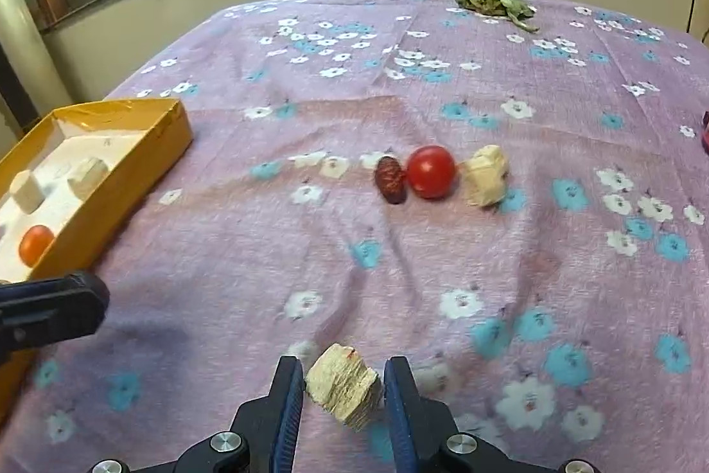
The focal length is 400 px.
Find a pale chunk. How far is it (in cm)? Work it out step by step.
Pixel: (343, 387)
Edges: (326, 411), (364, 362)
Span in the image = √((364 − 326)² + (411 − 362)²) = 62 px
Actual span ≈ 1.9 cm
Distance from the camera = focal length × actual span / span in the image = 400 × 1.9 / 62 = 12.3 cm
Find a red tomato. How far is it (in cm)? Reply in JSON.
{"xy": [430, 171], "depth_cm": 21.0}
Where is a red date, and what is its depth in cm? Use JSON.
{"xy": [390, 179], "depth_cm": 21.8}
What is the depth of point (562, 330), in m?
0.16
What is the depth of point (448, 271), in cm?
19.2
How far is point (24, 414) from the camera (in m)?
0.17
